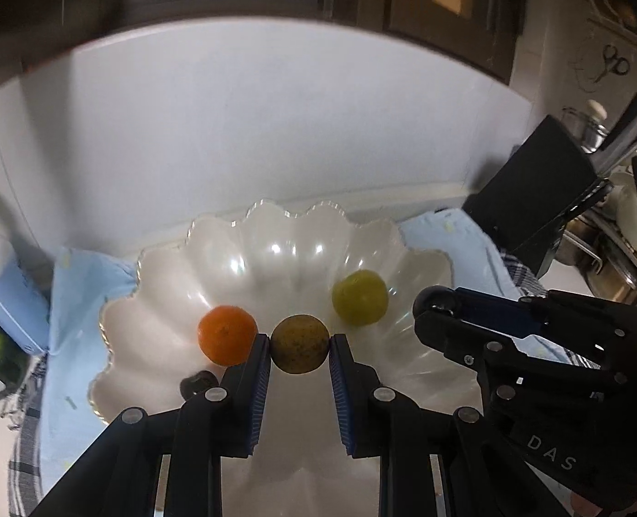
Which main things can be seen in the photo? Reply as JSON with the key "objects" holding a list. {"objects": ["bowl", "round fruits", "cloth", "gripper", "scissors", "metal pots", "black block-shaped holder"]}
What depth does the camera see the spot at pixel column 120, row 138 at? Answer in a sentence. The spot at pixel column 120, row 138 has a depth from the camera of 170 millimeters.
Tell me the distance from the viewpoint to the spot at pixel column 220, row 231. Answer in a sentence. From where the picture was taken, the spot at pixel column 220, row 231 is about 247 millimeters away.
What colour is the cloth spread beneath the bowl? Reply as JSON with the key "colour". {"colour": "light blue"}
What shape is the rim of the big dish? Scalloped, like flower petals
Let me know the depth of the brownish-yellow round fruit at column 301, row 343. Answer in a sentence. The depth of the brownish-yellow round fruit at column 301, row 343 is 111 millimeters.
